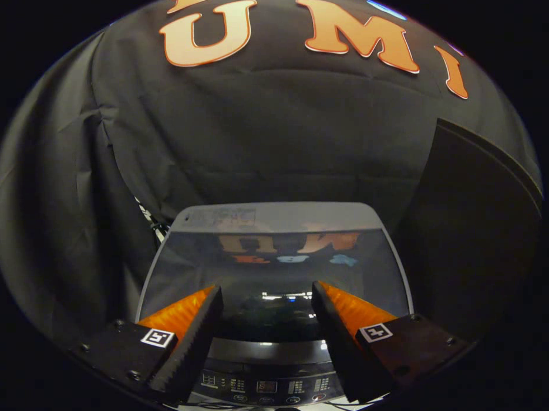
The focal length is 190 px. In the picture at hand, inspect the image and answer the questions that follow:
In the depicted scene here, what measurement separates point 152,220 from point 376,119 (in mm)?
945

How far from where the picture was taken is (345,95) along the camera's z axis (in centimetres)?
42.2

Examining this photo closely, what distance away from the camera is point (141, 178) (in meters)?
0.576

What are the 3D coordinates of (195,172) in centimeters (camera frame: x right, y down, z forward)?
(-28.9, -14.2, 64.2)

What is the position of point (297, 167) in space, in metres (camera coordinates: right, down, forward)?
(0.077, -0.140, 0.602)

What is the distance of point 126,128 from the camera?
448 mm

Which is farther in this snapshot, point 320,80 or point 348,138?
point 348,138

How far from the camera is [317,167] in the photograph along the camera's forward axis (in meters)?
0.596

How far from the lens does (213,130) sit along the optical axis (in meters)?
0.531

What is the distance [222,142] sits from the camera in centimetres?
55.8

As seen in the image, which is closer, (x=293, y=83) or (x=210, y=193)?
(x=293, y=83)

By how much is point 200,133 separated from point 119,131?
311 millimetres

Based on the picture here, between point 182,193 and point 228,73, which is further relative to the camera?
point 182,193

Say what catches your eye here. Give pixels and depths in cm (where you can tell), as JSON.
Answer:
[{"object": "control panel", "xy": [266, 385]}, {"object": "booth wall", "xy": [260, 148], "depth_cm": 56.4}, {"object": "washing machine lid", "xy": [275, 258]}]

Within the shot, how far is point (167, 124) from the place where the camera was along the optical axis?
515 millimetres

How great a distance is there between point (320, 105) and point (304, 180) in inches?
11.56

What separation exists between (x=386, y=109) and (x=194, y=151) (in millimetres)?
649

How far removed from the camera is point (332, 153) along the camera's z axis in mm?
558
